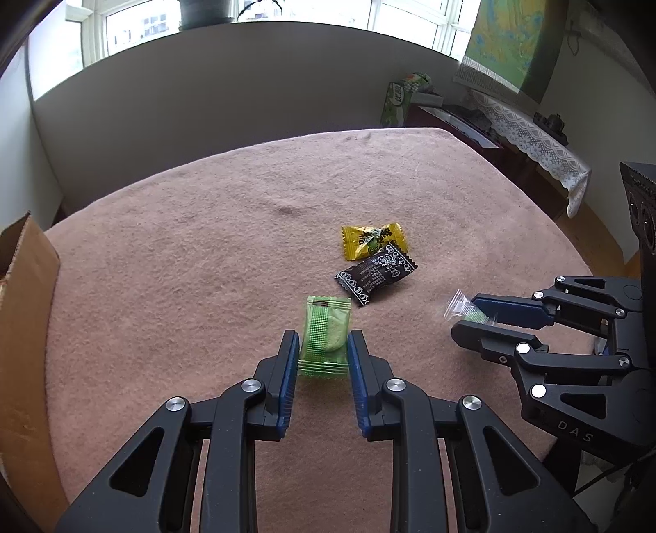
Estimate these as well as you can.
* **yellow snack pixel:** (371, 240)
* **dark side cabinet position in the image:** (509, 158)
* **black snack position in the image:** (375, 273)
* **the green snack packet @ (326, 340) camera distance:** 4.7 inches
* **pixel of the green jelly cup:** Not visible
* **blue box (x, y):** Blue box not found
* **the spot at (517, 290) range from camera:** 6.9 inches
